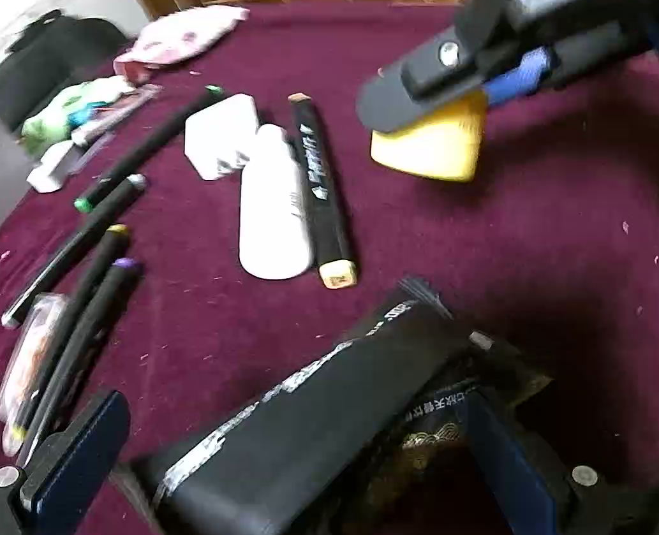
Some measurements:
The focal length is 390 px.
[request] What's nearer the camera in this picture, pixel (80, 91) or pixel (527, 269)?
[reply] Pixel (527, 269).
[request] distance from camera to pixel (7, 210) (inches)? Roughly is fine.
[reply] About 12 inches.
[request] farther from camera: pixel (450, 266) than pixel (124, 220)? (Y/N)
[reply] N.
